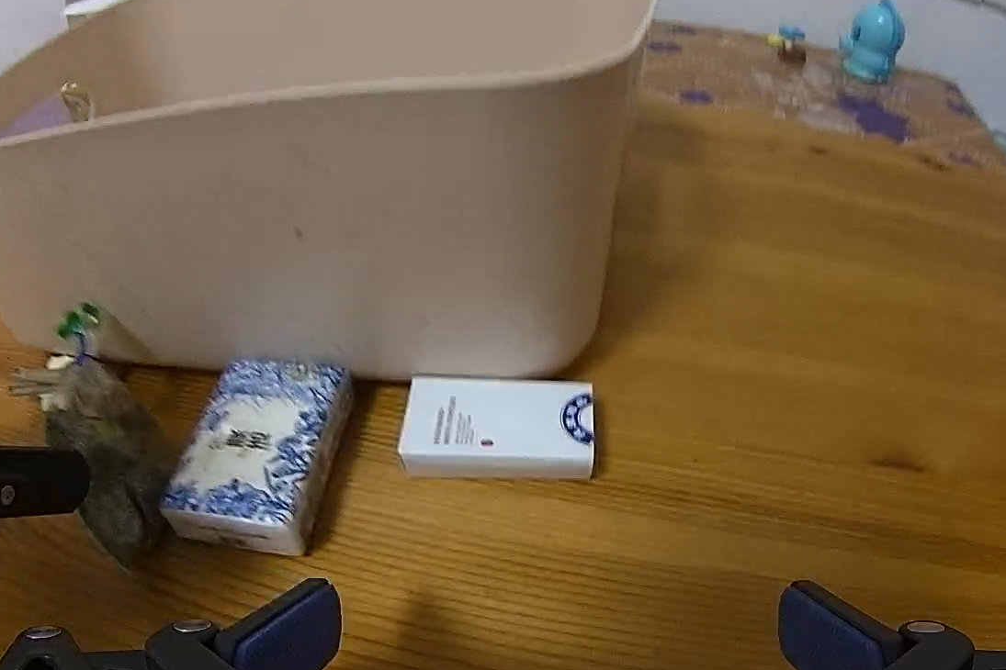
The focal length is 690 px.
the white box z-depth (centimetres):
21
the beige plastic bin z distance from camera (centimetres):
15
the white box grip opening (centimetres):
3
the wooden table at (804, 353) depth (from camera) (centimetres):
25
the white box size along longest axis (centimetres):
6
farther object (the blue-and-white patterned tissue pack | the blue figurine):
blue figurine
